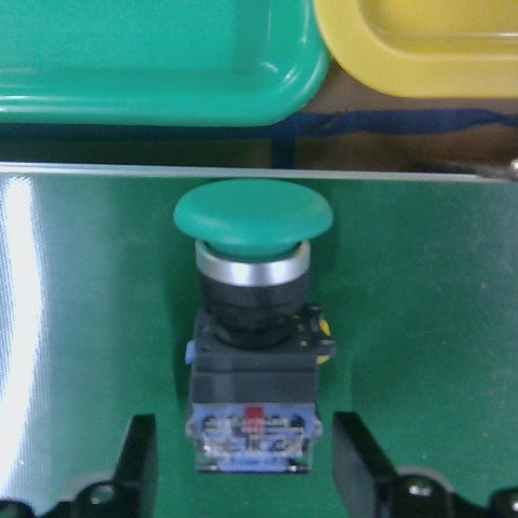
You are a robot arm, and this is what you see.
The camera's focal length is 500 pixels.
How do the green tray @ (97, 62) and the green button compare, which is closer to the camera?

green button

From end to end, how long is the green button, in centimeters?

4.1

